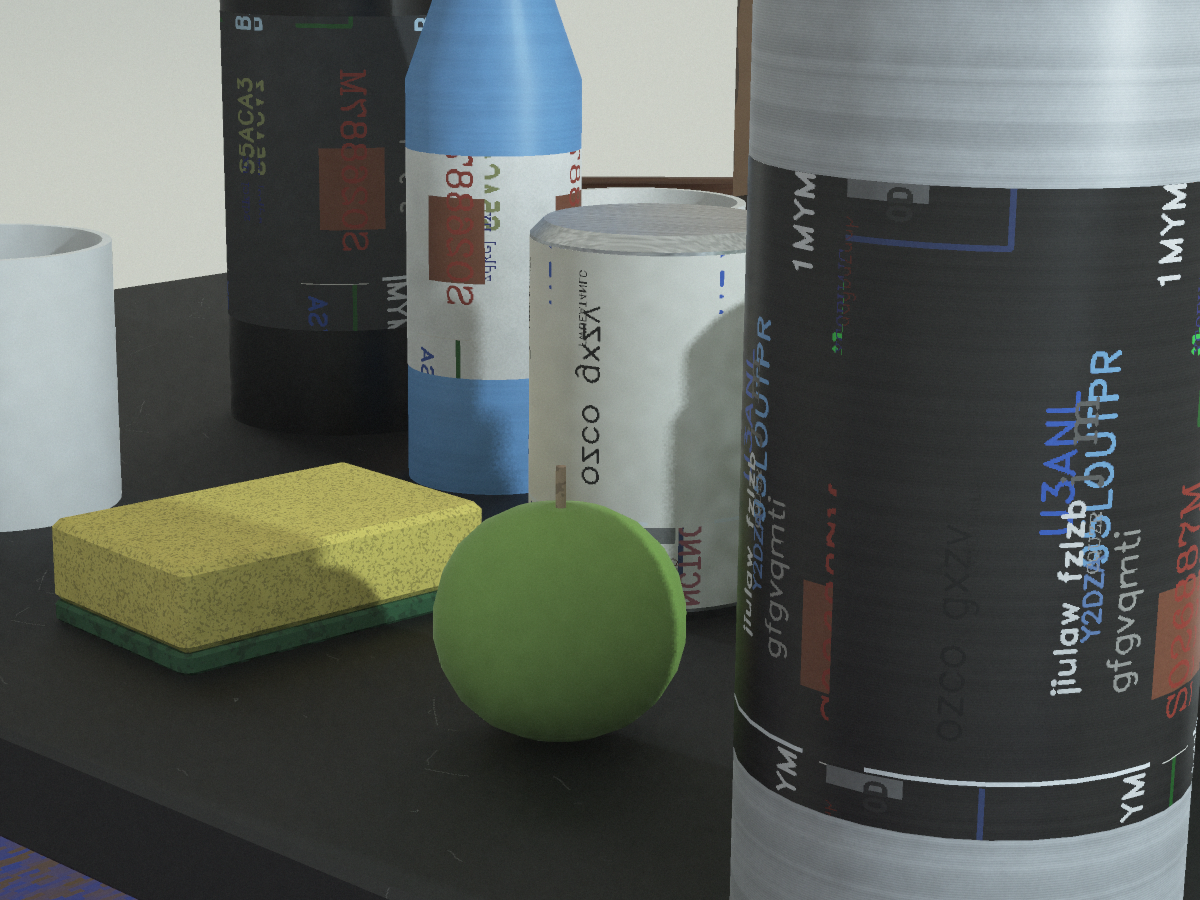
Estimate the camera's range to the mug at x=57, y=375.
about 74 cm
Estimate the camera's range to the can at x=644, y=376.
about 64 cm
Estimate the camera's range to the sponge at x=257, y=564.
about 62 cm
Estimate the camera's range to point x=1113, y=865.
about 42 cm
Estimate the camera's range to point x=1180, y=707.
about 42 cm
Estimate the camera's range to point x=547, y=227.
about 65 cm
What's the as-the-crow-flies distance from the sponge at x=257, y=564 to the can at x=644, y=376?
about 12 cm
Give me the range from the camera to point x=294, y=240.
about 86 cm
